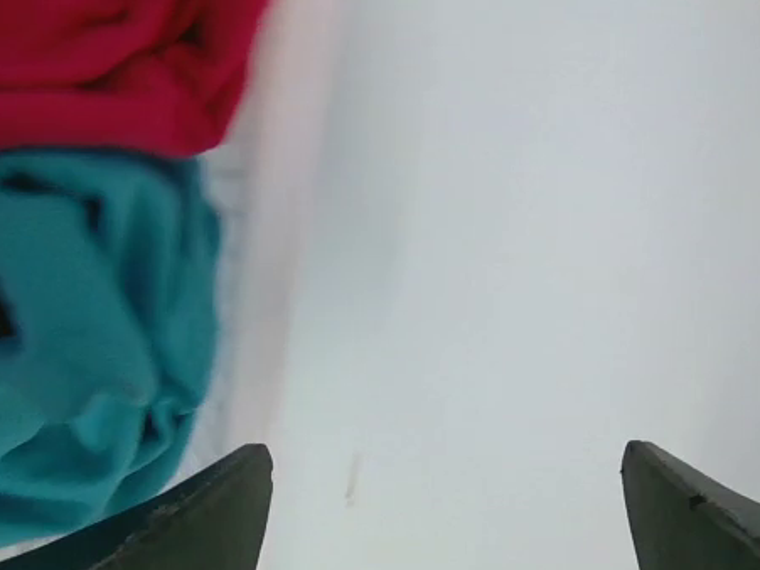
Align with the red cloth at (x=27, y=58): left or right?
left
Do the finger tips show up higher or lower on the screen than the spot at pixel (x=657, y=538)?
higher
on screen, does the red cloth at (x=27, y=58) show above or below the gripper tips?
above
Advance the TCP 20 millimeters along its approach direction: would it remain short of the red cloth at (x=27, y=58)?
yes
